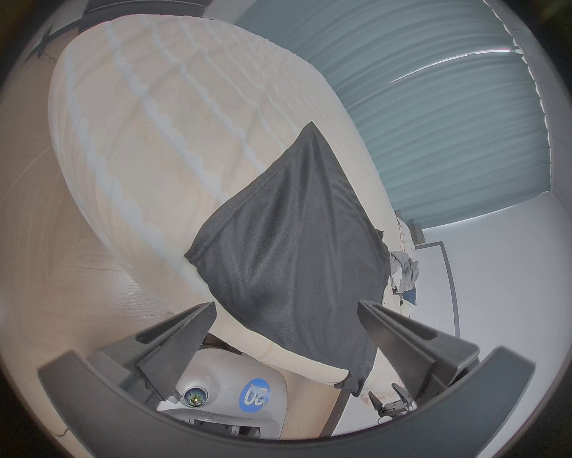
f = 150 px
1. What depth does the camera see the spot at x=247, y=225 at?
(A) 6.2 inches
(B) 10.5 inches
A
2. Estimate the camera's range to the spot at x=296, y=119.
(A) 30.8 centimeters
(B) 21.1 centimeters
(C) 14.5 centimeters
A
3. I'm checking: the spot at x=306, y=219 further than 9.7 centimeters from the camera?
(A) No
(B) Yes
B
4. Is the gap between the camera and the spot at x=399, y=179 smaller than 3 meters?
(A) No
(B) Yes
B
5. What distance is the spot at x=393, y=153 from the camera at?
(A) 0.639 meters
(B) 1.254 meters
B
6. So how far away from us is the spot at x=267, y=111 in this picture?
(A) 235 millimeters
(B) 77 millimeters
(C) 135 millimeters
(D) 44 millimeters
A
